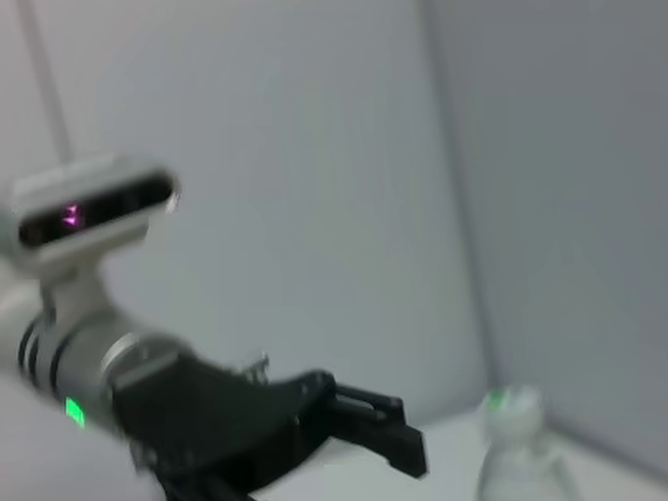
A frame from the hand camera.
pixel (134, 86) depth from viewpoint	85.6 centimetres.
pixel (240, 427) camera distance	44.4 centimetres.
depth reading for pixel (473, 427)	96.6 centimetres.
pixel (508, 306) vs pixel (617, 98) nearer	Pixel (617, 98).
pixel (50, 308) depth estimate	52.4 centimetres.
